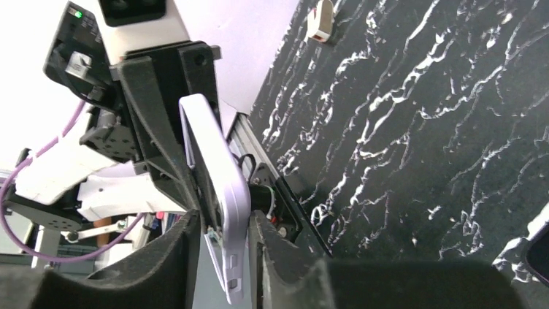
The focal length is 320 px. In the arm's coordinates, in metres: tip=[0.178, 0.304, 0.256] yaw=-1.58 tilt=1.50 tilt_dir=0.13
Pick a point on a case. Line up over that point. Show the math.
Case: pixel (218, 167)
Where the gripper would land: (508, 269)
Offset right in the picture ~ 0.024 m (as if seen from straight overhead; perspective puts the point's pixel left of the landing spot)
Offset up in the picture ~ 0.009 m
Picture right, in the arm's axes = (cos(yaw), sin(yaw)) = (cos(-1.58), sin(-1.58)) = (-0.009, -1.000)
Picture up, in the arm's axes = (-sin(yaw), cos(yaw)) = (1.000, -0.009)
Move = offset right * picture right + offset up * picture up = 0.024 * (-0.009, -1.000) + 0.009 * (1.000, -0.009) = (0.009, -0.024) m
New position = tip + move = (0.178, 0.304) + (0.009, -0.024) = (0.187, 0.280) m
Distance to move = sqrt(0.009**2 + (-0.024)**2) = 0.026 m
Lined up before the move (within 0.02 m)? 0.026 >= 0.02, so no
